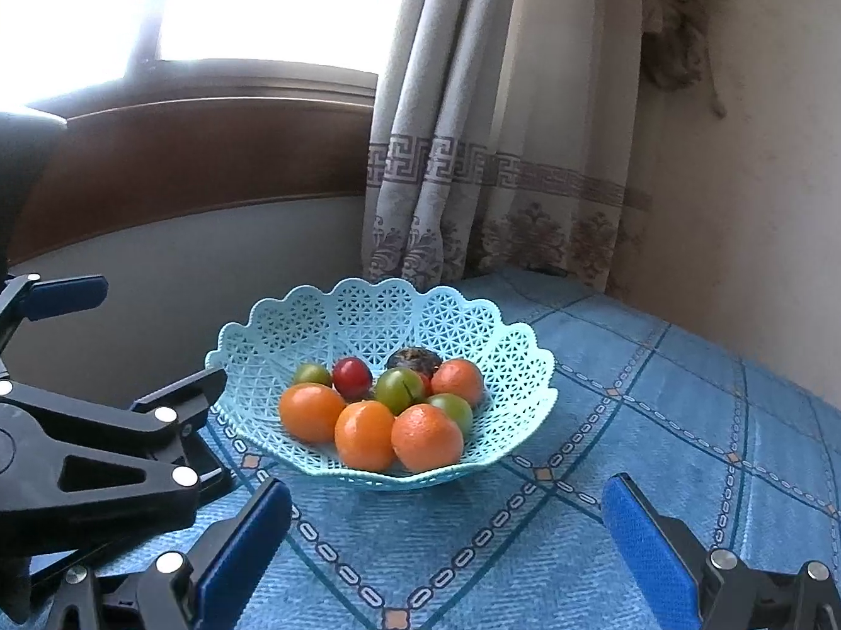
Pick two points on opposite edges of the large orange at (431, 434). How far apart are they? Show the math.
Physical size ≈ 3.4 cm
Endpoints: (393, 444), (459, 428)
Size in pixels = √((459 − 393)² + (444 − 428)²) = 68 px
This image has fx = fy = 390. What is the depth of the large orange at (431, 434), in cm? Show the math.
Distance from the camera = focal length × physical size ÷ size in pixels = 390 × 3.4 ÷ 68 = 19.5 cm
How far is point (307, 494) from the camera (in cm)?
19.6
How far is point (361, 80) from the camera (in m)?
0.439
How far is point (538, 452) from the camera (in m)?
0.250
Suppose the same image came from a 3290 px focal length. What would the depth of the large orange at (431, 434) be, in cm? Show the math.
Distance from the camera = focal length × physical size ÷ size in pixels = 3290 × 3.4 ÷ 68 = 164.5 cm
